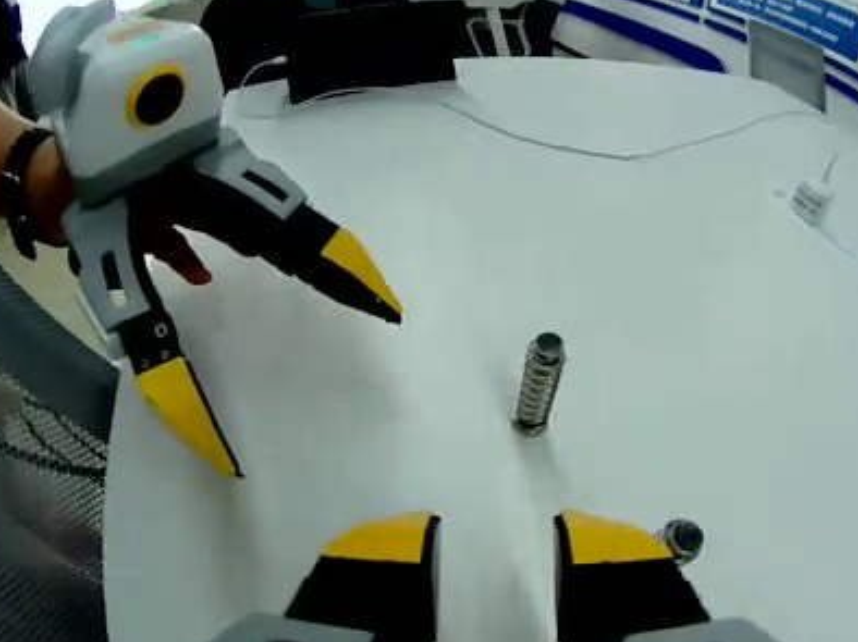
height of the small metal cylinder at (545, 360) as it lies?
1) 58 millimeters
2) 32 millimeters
1) 58 millimeters
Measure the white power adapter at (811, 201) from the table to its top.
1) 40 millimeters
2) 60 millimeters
1) 40 millimeters
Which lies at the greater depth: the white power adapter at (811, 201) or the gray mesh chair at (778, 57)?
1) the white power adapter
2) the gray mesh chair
2) the gray mesh chair
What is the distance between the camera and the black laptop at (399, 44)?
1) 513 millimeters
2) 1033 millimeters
1) 513 millimeters
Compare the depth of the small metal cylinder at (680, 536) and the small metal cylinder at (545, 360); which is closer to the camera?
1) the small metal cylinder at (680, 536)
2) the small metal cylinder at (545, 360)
1) the small metal cylinder at (680, 536)
